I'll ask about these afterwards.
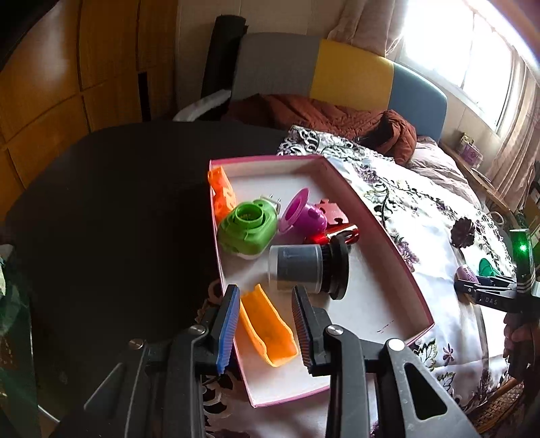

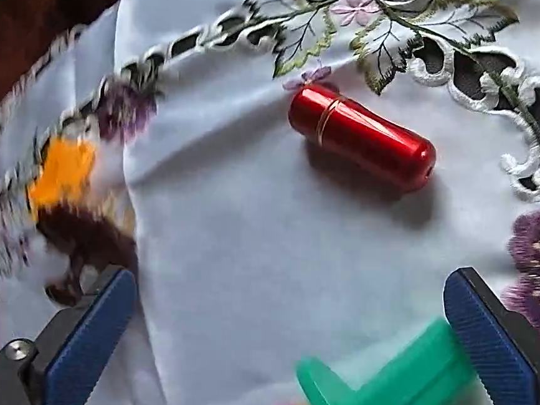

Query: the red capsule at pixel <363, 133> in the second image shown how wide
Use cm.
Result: 2.4
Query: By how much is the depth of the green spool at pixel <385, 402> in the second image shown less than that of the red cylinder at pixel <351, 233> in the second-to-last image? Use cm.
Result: 11.8
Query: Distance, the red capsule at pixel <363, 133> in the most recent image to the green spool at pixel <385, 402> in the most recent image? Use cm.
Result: 10.7
